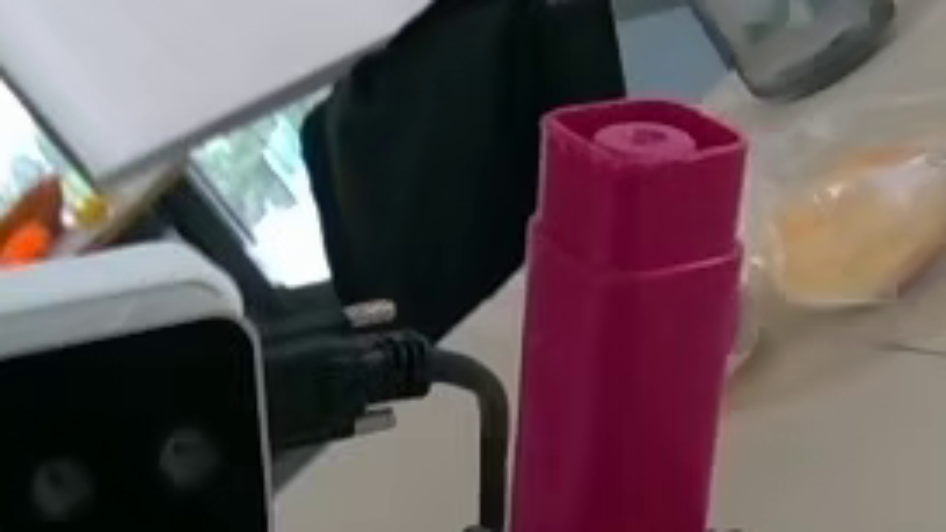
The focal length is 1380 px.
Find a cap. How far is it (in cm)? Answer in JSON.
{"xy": [631, 380], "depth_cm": 7.7}
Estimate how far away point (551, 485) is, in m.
0.08
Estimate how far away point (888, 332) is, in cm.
45.8
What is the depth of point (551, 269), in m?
0.08
